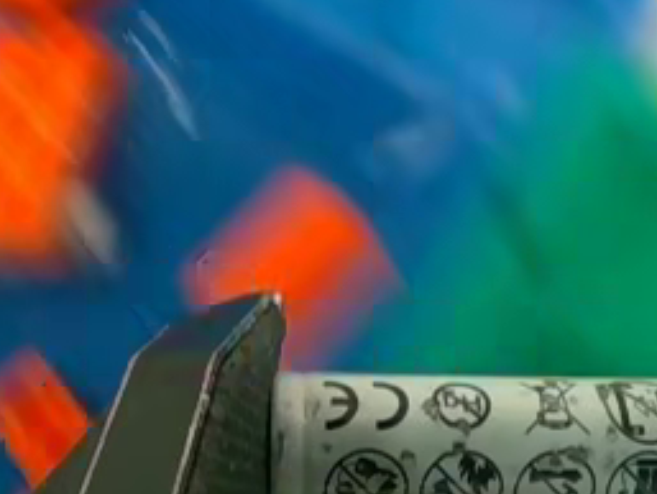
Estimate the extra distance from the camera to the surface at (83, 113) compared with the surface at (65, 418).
0.033 m.
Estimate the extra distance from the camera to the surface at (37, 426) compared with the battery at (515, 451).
0.098 m.
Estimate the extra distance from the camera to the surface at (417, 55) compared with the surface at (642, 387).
0.128 m.
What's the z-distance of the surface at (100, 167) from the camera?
0.223 m.
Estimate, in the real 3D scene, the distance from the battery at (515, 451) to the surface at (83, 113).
0.156 m.
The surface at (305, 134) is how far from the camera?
0.226 m.
